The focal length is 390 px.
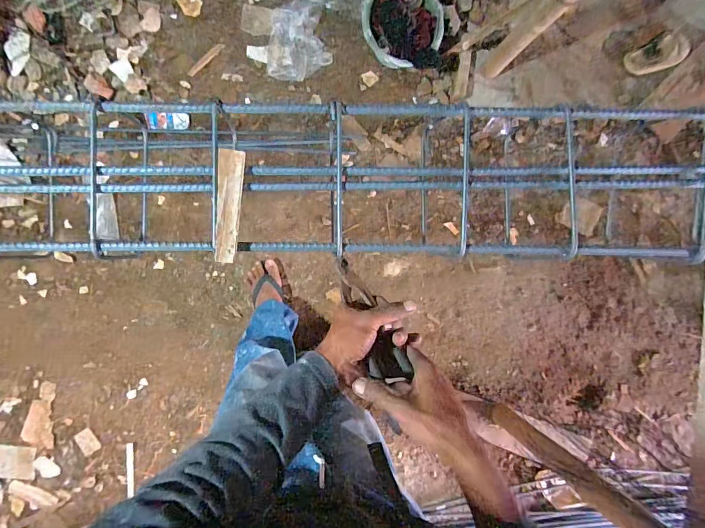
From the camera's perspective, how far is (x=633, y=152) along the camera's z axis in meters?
1.375

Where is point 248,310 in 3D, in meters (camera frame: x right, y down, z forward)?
(-0.329, 0.146, 1.227)

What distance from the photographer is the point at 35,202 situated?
118.7cm

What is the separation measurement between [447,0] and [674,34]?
77.3cm

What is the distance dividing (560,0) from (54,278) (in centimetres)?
159.4

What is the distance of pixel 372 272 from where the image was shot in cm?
128.5

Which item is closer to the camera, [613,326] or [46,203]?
[46,203]

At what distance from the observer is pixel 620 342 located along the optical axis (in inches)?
53.85

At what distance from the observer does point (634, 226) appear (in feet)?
4.511

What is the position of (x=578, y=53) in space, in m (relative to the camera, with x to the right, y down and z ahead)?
(0.806, -0.752, 1.384)

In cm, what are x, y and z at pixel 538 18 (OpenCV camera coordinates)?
(51.0, -67.6, 106.2)

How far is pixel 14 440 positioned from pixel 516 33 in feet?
6.451

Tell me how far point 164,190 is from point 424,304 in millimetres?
913

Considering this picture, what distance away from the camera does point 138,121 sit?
120.3 cm

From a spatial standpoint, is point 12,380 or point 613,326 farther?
point 613,326

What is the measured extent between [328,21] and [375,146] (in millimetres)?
452

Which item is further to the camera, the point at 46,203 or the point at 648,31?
the point at 648,31

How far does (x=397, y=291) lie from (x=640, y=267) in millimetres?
840

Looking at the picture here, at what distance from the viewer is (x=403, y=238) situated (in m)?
1.296

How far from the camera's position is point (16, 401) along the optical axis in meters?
1.185

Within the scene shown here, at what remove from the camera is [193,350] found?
1238 mm
